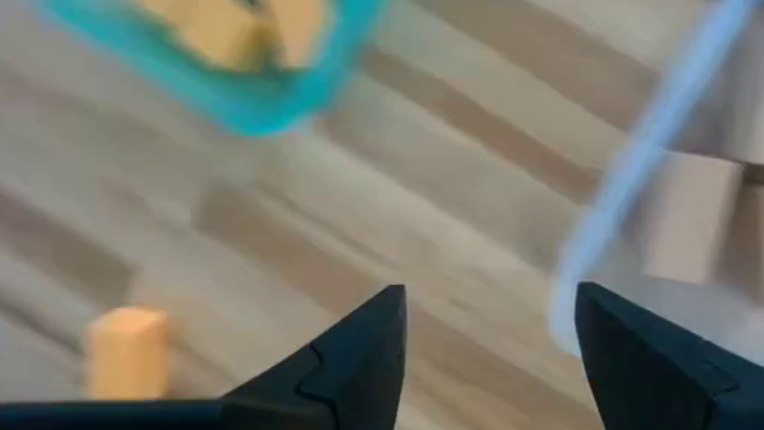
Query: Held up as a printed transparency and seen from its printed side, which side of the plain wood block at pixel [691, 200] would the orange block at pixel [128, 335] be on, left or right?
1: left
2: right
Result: 1
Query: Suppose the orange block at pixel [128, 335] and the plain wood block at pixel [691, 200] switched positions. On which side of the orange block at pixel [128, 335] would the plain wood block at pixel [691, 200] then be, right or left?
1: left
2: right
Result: 1
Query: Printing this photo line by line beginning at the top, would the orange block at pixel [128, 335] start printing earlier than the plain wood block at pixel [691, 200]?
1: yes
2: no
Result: 2
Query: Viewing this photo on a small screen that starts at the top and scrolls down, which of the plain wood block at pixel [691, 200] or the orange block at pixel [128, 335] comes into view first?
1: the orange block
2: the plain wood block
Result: 2
